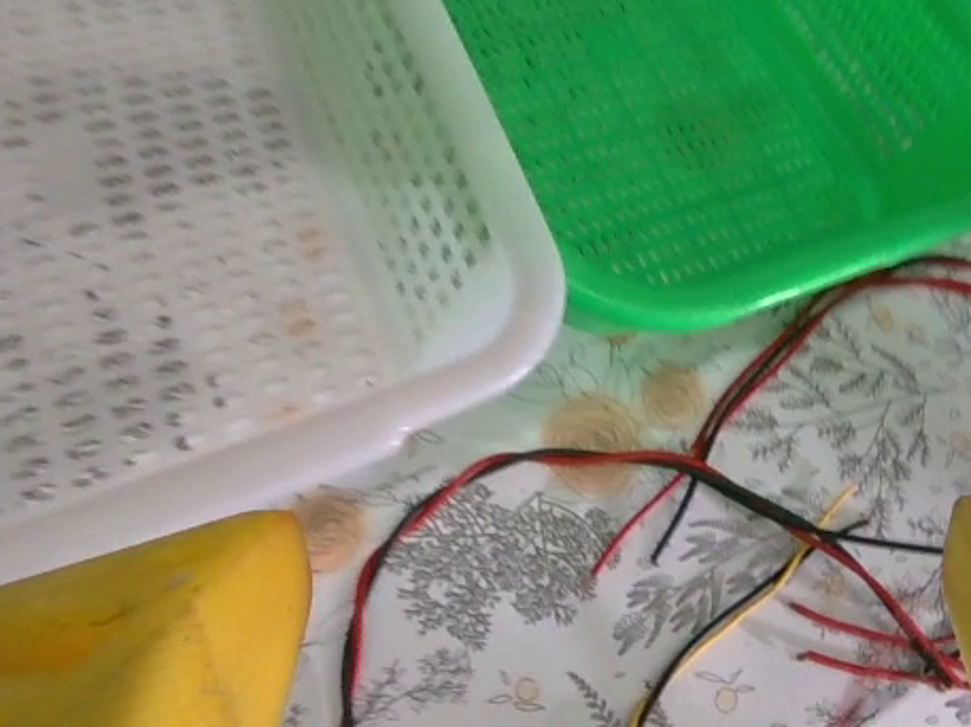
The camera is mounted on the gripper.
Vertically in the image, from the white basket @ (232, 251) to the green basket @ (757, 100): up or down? up
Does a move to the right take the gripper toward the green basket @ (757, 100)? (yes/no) yes
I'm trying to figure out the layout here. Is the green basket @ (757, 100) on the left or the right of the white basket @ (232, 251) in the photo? right
